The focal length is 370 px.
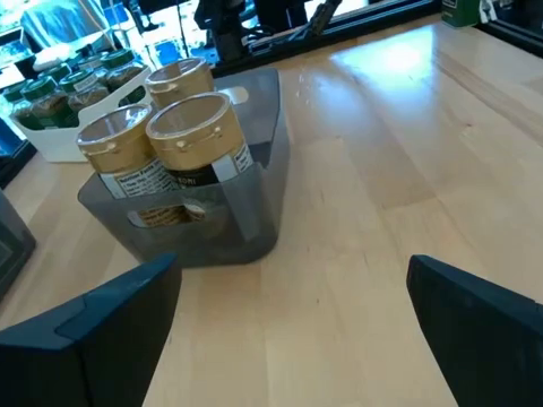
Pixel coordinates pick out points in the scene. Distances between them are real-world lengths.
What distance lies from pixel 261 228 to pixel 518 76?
1.056 ft

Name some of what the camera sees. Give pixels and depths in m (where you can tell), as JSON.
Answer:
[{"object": "translucent grey plastic bin", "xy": [231, 192], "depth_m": 0.235}, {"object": "white tray", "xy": [68, 139]}]

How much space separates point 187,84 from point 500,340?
286mm

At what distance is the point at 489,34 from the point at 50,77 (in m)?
0.590

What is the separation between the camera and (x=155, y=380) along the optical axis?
0.220 metres

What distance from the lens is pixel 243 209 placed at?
0.808 ft

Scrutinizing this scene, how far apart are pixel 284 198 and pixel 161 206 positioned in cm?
11.6

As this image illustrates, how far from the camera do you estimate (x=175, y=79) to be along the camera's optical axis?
300 mm

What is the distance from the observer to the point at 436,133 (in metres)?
0.340

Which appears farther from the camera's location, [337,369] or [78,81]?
[78,81]

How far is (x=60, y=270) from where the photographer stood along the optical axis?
1.088 ft

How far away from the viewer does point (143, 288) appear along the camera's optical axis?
78 mm

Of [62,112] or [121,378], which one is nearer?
[121,378]

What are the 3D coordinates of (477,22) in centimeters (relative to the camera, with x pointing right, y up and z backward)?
(28.6, 25.2, -51.4)

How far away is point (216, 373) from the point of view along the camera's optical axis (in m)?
0.213

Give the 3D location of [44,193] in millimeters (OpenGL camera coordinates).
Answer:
(-294, 12, -465)

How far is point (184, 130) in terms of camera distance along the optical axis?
23.3 cm

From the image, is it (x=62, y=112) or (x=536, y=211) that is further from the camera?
(x=62, y=112)
